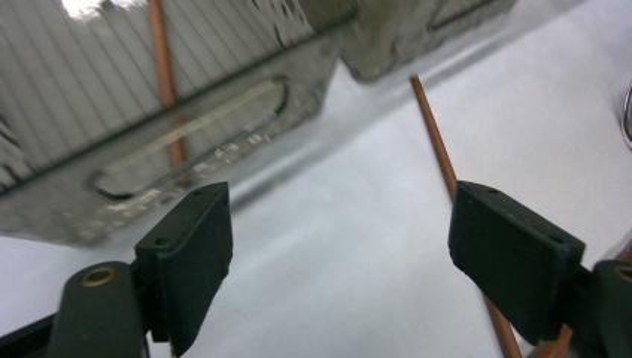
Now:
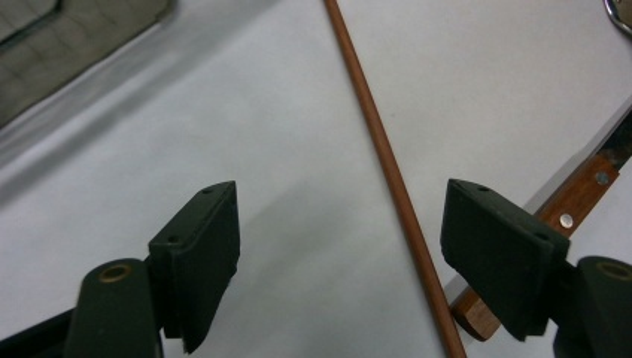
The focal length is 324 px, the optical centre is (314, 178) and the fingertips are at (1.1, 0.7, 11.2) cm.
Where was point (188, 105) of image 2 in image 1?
[326, 180]
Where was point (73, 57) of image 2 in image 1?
[247, 139]
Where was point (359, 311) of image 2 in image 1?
out of view
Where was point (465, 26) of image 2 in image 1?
[524, 142]
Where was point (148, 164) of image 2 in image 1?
[295, 222]
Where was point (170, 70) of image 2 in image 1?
[314, 153]
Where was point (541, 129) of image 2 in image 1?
[584, 224]
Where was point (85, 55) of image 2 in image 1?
[255, 138]
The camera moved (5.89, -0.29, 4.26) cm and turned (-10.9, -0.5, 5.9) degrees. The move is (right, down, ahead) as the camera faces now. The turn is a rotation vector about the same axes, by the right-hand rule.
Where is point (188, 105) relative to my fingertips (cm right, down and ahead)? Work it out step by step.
In image 1: (326, 180)
Lens distortion: small
Without the rotation = (326, 180) rotated by (10.9, 0.5, -5.9) degrees = (326, 116)
Disparity in x = 326 − 188 = 138 px
Pixels from centre = 326 − 314 = 12 px
Depth = (focal length × move right − pixels from centre × move ahead) / disparity = (324 × 5.89 − 12 × 4.26) / 138 = (1908.36 − 51.12) / 138 = 1857.24 / 138 = 13.5 cm
Right of the camera = (x − centre x) × depth / focal length = (188 − 314) × 13.5 / 324 = -5.2 cm
Down from the camera = (y − centre y) × depth / focal length = (105 − 178) × 13.5 / 324 = -3.0 cm
From the fingertips = (right, down, depth) − fingertips = (-5.2, -3.0, 13.5) − (1.1, 0.7, 11.2) = (-6.3, -3.7, 2.3) cm
If I closed now, would that point be between the fingertips? no
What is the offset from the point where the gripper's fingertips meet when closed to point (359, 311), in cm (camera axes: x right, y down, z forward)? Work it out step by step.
In image 1: out of view, so can't triangulate
Depth by eye ≈ 12.9 cm
Right of the camera = (x − centre x) × depth / focal length = (359 − 314) × 12.9 / 324 = 1.8 cm
Down from the camera = (y − centre y) × depth / focal length = (311 − 178) × 12.9 / 324 = 5.3 cm
From the fingertips = (right, down, depth) − fingertips = (1.8, 5.3, 12.9) − (1.1, 0.7, 11.2) = (0.7, 4.6, 1.7) cm
If I closed now, would that point be between the fingertips? no
